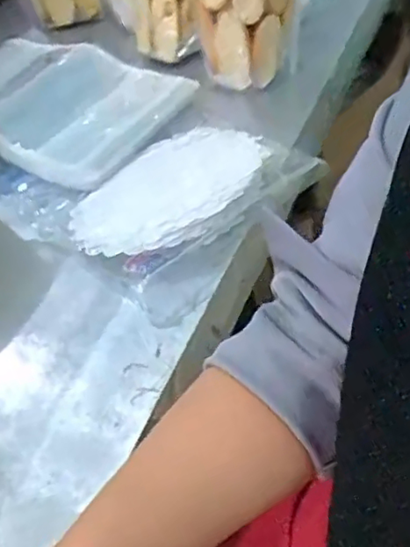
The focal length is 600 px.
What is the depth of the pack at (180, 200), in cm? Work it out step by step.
Endpoints: (79, 249), (288, 148)
Actual size ≈ 22.8 cm
Size in pixels = √((288 - 79)² + (249 - 148)²) = 232 px
Depth = focal length · actual size / size in pixels = 600 · 22.8 / 232 = 59.0 cm
